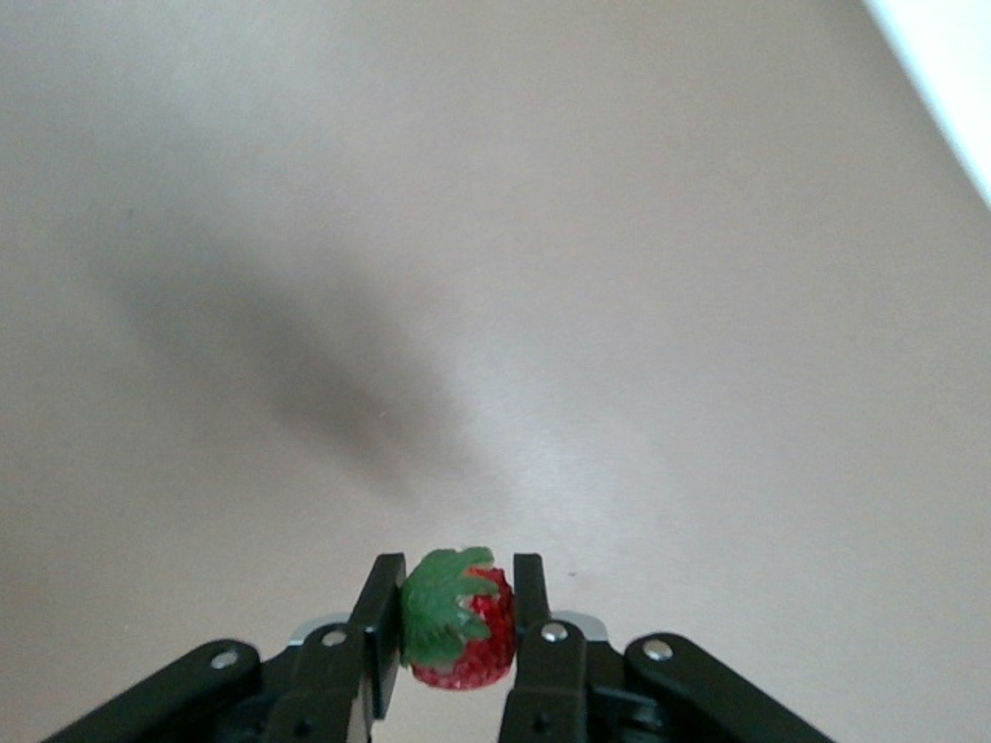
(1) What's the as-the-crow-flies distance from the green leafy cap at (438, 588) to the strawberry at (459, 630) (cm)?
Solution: Around 1.0 cm
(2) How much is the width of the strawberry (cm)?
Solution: Around 2.5 cm
